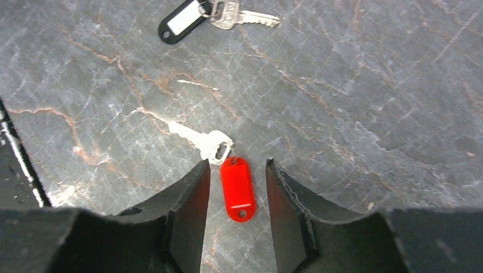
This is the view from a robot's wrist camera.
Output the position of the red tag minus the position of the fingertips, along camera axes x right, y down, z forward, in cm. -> (0.1, 2.5, 2.7)
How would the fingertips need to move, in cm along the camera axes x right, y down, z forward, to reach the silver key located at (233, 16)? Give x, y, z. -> (-0.3, -11.0, 4.0)
